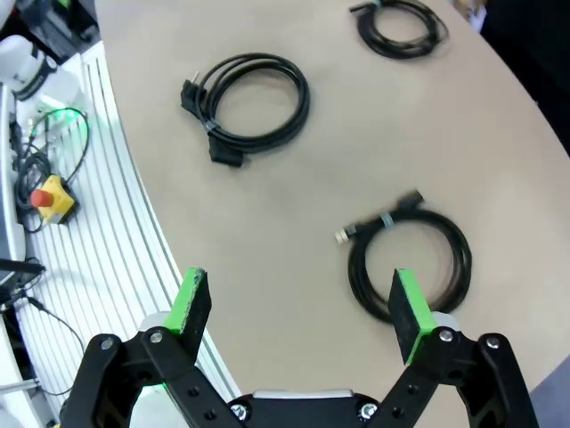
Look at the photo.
Question: Pick the farther one: the spot at pixel (263, 315) or the spot at pixel (152, 143).
Answer: the spot at pixel (152, 143)

Question: Pick the farther one: the spot at pixel (366, 51) or the spot at pixel (510, 212).
Answer: the spot at pixel (366, 51)

Question: Q: distance between the spot at pixel (263, 315) and the spot at pixel (458, 100)?
Answer: 15.7in

Question: Length of the straight line joining the spot at pixel (510, 212) and the spot at pixel (152, 143)?
Answer: 20.4in

Question: Find the depth of the spot at pixel (394, 183).
Answer: 15.3in

Question: How far does the spot at pixel (458, 100) lie from the point of view of this shot?
Answer: 15.7in

Question: What's the length of the vector from the spot at pixel (366, 51) to the spot at pixel (205, 204)?
Answer: 12.8in

